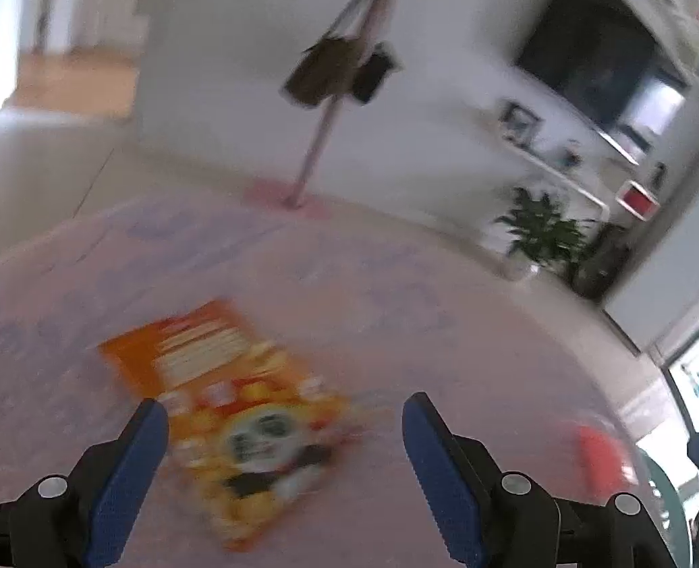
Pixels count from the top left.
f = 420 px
* **spatial distance the spot at column 322, row 456 to the spot at column 539, row 273 (feet):** 8
* **the spot at column 238, row 148 depth from viewpoint (feet):** 5
* **the spot at column 539, row 273 depth (feet):** 8
* **camera-to-spot at column 467, row 25 distance (feet):** 4
